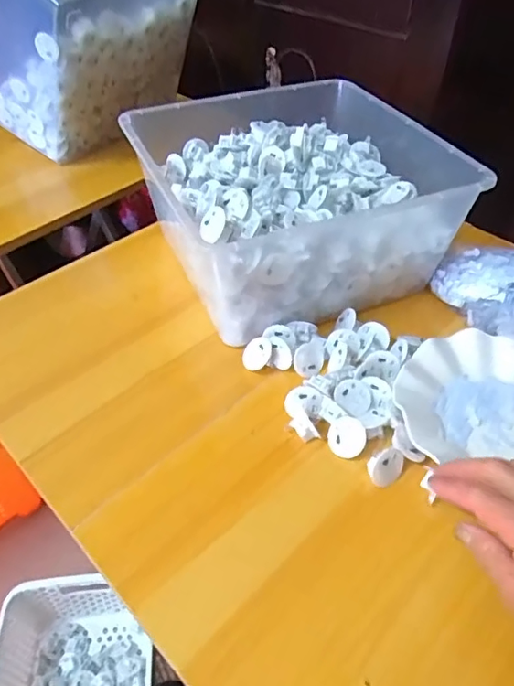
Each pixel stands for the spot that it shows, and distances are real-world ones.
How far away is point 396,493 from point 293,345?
0.551 feet

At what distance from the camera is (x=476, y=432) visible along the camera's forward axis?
455 millimetres

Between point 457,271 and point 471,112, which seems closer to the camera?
point 457,271

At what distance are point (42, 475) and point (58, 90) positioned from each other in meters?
0.53

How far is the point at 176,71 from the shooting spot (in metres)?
0.90

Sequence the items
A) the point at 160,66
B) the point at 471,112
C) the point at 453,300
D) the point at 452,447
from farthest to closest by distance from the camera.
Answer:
the point at 471,112
the point at 160,66
the point at 453,300
the point at 452,447

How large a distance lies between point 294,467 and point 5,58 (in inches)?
26.57

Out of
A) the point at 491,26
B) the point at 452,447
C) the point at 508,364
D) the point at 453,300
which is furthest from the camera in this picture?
the point at 491,26

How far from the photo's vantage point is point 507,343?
509 millimetres

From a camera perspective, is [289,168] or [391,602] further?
[289,168]

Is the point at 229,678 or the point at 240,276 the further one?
the point at 240,276

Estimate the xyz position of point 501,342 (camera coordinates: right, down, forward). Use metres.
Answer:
(0.238, 0.000, 0.510)

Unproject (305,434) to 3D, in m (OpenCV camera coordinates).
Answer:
(0.041, 0.077, 0.436)

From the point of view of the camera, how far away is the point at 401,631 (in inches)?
14.20

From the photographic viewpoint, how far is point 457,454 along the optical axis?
437mm

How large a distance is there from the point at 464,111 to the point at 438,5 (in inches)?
12.36

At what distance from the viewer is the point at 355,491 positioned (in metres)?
0.43

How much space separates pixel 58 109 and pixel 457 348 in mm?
616

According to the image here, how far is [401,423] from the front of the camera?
441mm

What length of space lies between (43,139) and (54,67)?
13.1cm

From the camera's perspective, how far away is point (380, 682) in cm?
33.4

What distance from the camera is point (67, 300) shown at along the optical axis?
57.4 cm

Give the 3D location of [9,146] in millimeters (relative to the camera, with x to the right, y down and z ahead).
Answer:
(-418, -332, 886)
